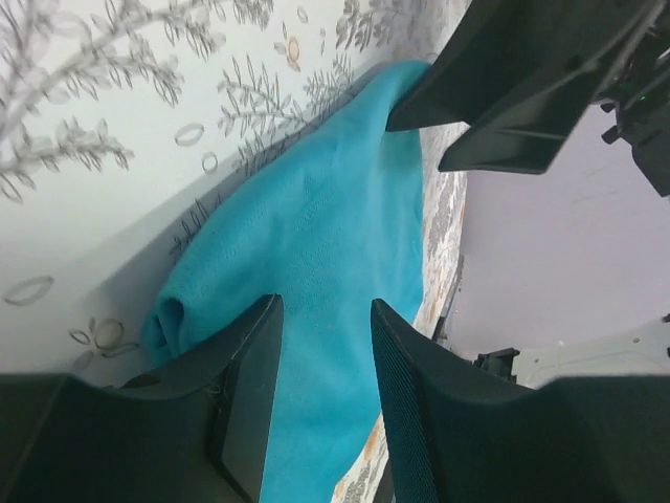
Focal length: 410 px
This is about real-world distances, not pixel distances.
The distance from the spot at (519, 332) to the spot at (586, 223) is 29.4 centimetres.
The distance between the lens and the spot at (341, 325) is 20.8 centimetres.
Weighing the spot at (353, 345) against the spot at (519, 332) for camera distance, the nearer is the spot at (353, 345).
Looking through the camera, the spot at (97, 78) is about 8.8 centimetres away.
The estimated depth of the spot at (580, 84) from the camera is 21.5 centimetres.
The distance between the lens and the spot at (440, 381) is 7.3 centimetres.
